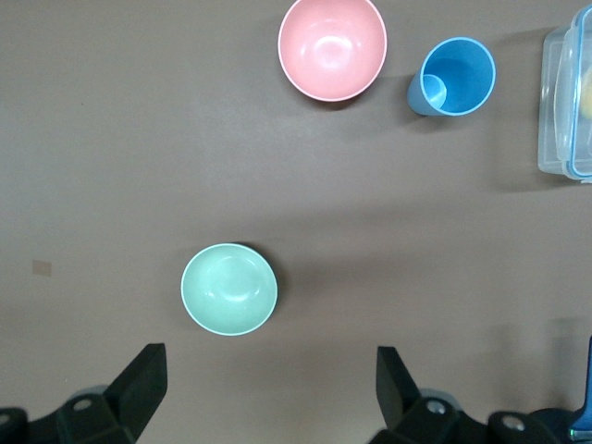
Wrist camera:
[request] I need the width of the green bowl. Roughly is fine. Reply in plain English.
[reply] Around 0.14 metres, I'd say.
